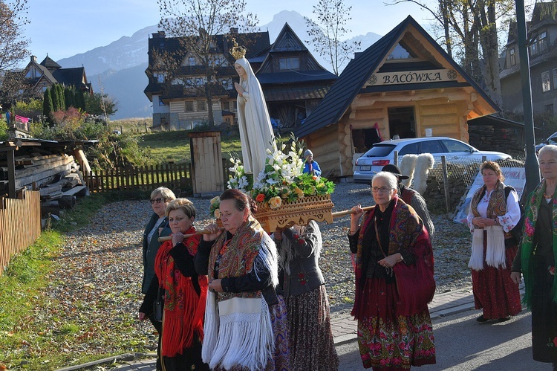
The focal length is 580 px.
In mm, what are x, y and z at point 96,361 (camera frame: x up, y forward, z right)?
(-1804, 5945, -1862)

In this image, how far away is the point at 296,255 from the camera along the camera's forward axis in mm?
5055

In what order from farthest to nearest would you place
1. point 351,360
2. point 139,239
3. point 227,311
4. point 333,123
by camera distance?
point 333,123, point 139,239, point 351,360, point 227,311

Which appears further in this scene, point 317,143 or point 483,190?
point 317,143

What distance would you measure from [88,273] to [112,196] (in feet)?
36.6

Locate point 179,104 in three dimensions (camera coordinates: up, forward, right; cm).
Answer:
(797, 5706, -976)

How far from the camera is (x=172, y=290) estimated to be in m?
4.81

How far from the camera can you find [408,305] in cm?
480

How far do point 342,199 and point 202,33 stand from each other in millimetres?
26944

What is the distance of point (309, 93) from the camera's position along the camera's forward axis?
142 ft

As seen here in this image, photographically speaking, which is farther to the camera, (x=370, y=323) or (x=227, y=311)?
(x=370, y=323)

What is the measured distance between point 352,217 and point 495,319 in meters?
2.90

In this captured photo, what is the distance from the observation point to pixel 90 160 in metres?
25.1

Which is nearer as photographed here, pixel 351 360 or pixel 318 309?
pixel 318 309

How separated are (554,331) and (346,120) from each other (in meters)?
16.9

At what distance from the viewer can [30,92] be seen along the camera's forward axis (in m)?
44.5

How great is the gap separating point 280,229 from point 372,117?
17.6m

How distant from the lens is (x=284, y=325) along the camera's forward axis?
4.41 meters

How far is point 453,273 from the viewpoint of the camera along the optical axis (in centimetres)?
966

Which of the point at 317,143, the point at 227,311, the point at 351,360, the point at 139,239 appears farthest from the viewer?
the point at 317,143

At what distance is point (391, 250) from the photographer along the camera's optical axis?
4938mm

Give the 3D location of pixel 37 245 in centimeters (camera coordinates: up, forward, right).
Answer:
(-120, 1160, -482)

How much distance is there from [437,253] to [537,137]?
2786 centimetres
